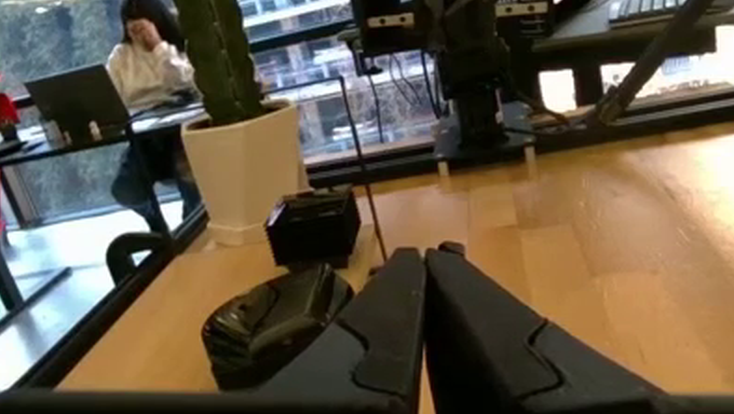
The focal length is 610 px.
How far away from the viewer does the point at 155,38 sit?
255.3 centimetres

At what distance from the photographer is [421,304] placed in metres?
0.081

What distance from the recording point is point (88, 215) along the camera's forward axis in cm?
364.0

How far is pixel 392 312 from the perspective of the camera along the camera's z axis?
7.8 centimetres

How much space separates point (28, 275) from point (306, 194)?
3.128 meters

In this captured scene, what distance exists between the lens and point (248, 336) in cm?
37.2

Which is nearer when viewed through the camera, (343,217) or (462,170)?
(343,217)

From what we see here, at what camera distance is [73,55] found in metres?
3.342

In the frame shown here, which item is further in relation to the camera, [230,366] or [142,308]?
[142,308]

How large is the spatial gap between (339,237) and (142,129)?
1.759m

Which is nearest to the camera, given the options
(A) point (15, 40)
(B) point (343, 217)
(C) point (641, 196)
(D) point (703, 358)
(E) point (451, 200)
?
(D) point (703, 358)

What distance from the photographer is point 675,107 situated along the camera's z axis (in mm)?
725

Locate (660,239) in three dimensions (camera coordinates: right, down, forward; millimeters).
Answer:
(240, 26, 492)

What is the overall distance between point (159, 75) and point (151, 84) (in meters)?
0.051

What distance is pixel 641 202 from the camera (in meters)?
0.563

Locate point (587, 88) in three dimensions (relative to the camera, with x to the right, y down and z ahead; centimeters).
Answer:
(40.4, -21.7, 108.8)

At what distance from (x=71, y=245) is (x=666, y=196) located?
3.452 meters

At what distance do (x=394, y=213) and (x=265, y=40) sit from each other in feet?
9.364

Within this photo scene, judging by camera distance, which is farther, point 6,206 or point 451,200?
point 6,206

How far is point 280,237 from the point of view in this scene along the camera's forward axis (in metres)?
0.485

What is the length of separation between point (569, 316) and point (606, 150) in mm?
345

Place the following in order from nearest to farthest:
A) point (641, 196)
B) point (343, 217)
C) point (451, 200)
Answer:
point (343, 217) < point (641, 196) < point (451, 200)

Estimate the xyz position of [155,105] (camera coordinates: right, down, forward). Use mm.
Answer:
(-862, -416, 2439)
